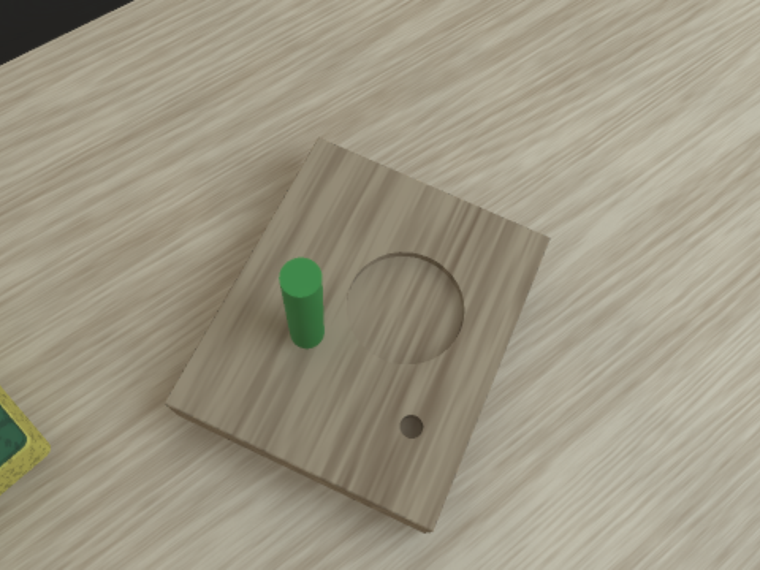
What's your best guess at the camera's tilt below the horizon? around 69 deg
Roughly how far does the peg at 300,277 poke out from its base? around 58 mm
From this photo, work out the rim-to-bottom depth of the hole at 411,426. around 6 mm
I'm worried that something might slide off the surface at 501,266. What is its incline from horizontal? around 0 deg
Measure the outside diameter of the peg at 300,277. around 13 mm
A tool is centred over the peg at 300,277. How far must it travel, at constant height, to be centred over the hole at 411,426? around 54 mm
